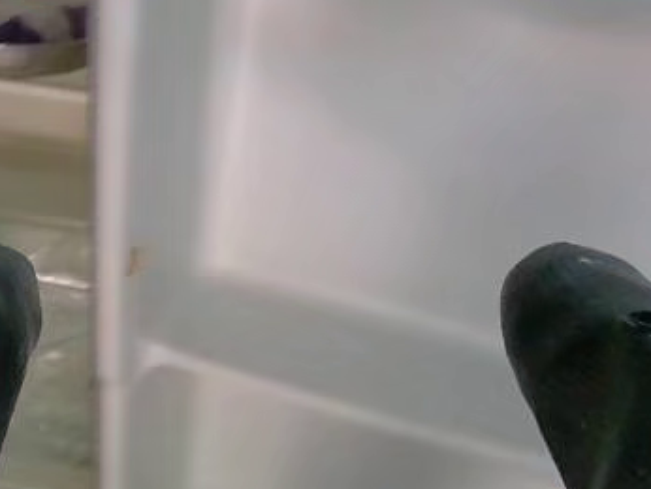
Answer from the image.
The spot at [322, 380] is it farther from camera than the small dish at [4, 17]? Write 1 for yes and 0 for no. 0
What is the distance between the spot at [226, 369] and the small dish at [4, 17], measured point to point? Give it in millimetres. Roughly is fine. 326 millimetres.
Tell me the distance between the spot at [625, 461] and the spot at [49, 34]. Give it in millimetres. Roughly is fine. 522 millimetres.
